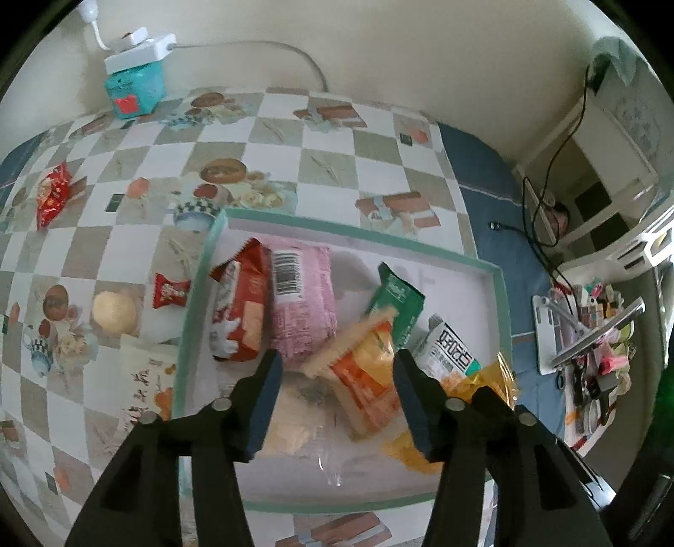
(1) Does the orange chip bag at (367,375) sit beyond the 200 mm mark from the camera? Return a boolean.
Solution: false
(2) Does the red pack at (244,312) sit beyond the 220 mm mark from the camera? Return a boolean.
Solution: false
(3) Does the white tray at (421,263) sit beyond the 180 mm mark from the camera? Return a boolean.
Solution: true
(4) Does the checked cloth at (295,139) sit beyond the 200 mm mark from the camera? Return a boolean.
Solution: true
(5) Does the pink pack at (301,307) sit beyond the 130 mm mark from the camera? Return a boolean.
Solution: true
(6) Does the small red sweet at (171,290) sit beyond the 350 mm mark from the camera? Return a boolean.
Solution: false
